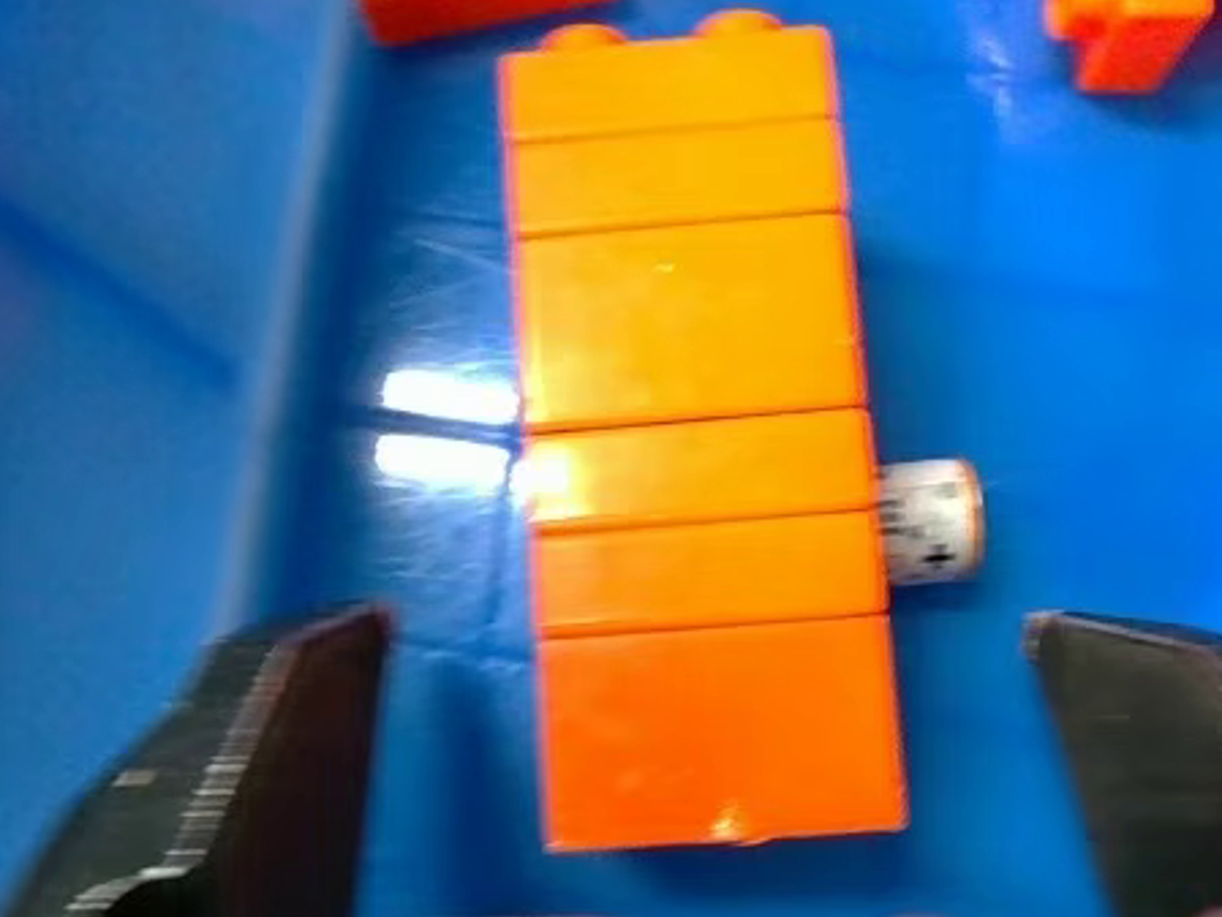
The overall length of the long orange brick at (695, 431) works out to 0.030 m.
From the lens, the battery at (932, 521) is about 0.106 m away.
